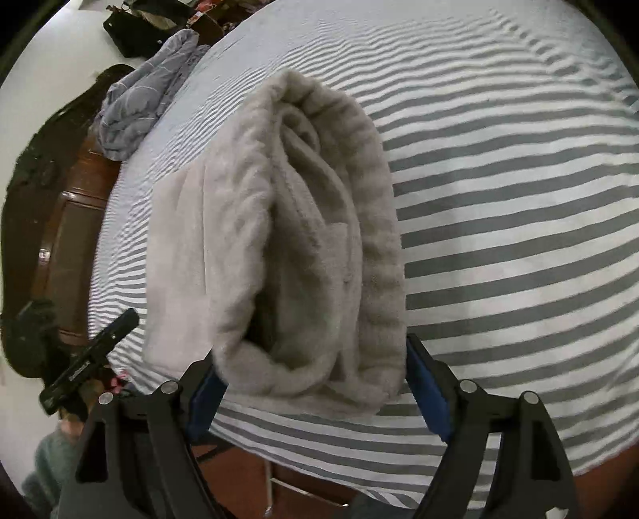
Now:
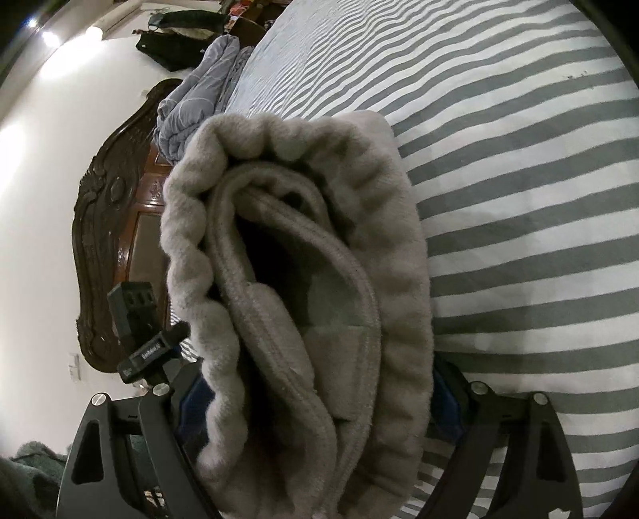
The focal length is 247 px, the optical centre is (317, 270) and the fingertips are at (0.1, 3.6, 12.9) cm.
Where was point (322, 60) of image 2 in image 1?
[295, 66]
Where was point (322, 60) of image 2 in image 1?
[296, 65]
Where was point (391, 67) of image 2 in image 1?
[358, 80]
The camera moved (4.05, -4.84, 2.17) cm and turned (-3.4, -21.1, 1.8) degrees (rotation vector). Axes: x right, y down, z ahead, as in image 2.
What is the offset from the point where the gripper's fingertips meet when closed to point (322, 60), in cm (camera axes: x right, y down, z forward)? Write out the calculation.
Match in image 1: (295, 66)
Lens distortion: too large to triangulate
Estimated depth ≈ 19.0 cm
Right of the camera ≈ 0.5 cm
Down from the camera ≈ -22.1 cm
Offset = (right, down, depth) - fingertips = (0.5, -22.1, 19.0) - (0.1, 3.6, 12.9) = (0.4, -25.7, 6.1) cm
Between the fingers? no
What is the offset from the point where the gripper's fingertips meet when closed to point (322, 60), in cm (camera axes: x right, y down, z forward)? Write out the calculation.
Match in image 1: (296, 65)
Lens distortion: too large to triangulate
Estimated depth ≈ 19.1 cm
Right of the camera ≈ 0.5 cm
Down from the camera ≈ -22.4 cm
Offset = (right, down, depth) - fingertips = (0.5, -22.4, 19.1) - (0.1, 3.6, 12.9) = (0.4, -26.0, 6.2) cm
Between the fingers? no
